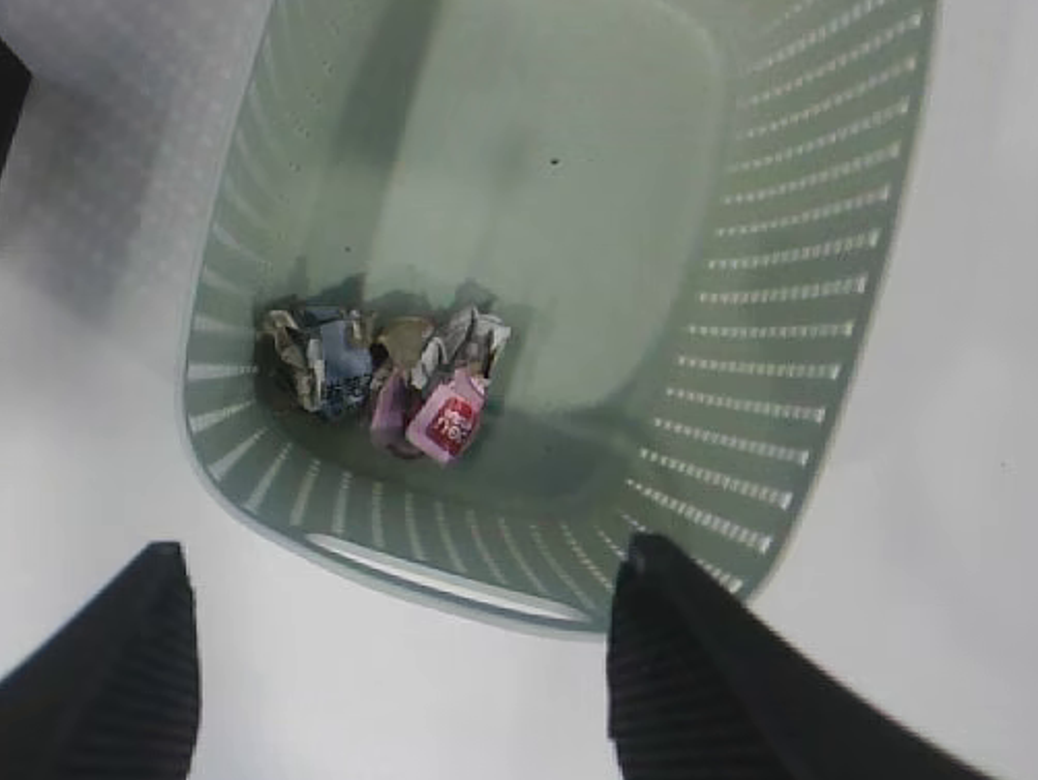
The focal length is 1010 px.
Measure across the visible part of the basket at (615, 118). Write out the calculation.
True size ≈ 15.5 cm
Edge pixels: (229, 149), (875, 295)
Size in the image = sqrt((875 - 229)^2 + (295 - 149)^2) = 662 px
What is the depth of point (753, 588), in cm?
23.4
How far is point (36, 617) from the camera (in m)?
0.309
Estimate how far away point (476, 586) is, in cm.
23.0
